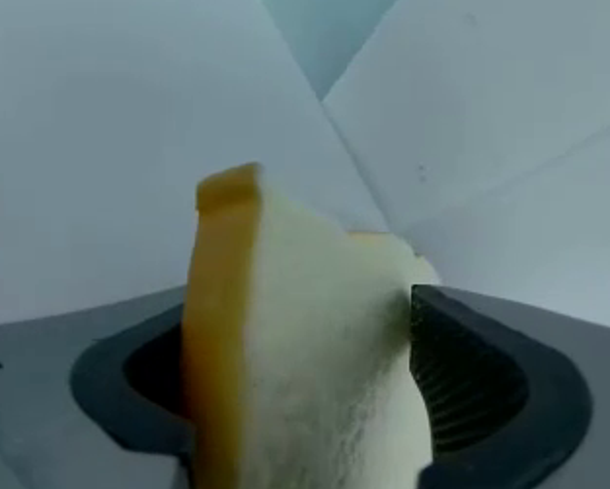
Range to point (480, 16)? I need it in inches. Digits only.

3.4

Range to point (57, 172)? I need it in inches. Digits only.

4.5

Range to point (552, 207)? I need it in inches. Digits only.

4.7

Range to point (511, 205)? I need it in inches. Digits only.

5.2

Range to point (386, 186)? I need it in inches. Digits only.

6.8

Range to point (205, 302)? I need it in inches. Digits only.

2.4

